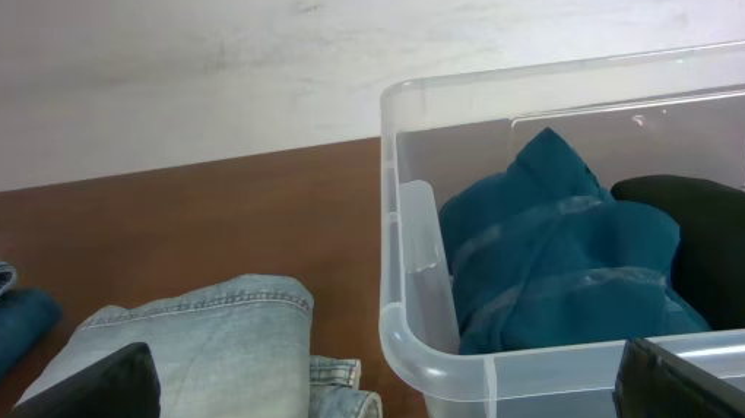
[request] What is the separation between the fingertips and the blue garment at pixel (560, 253)? Use a full sentence.
[reply] The straight-line distance between the gripper tips and the blue garment at pixel (560, 253) is 20.1cm.
[request] how far to the container at pixel (732, 114) from the fingertips
Use a full sentence.
[reply] Measured from the fingertips, the container at pixel (732, 114) is 40.0cm away.
